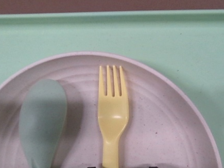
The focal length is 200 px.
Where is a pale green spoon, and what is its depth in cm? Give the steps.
Position in the image: (42, 119)
Opposite edges: (19, 134), (58, 143)
Size in the image = √((58 − 19)² + (143 − 134)²) = 40 px
True size ≈ 2.9 cm
Depth = focal length × true size / size in the image = 200 × 2.9 / 40 = 14.5 cm
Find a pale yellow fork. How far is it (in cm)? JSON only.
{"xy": [113, 115], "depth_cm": 15.5}
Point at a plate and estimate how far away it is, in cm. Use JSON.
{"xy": [175, 134], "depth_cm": 16.1}
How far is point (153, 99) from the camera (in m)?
0.162
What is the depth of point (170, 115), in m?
0.161
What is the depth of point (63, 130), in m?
0.156
